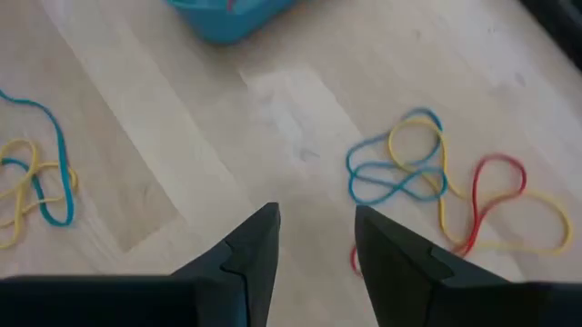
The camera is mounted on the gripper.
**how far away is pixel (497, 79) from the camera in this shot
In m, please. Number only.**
0.22

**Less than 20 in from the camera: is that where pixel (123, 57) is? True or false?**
True.

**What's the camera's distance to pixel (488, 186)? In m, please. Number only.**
0.21

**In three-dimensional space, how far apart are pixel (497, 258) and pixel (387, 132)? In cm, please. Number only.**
12

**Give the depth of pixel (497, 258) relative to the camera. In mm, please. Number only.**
203

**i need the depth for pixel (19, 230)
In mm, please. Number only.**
211

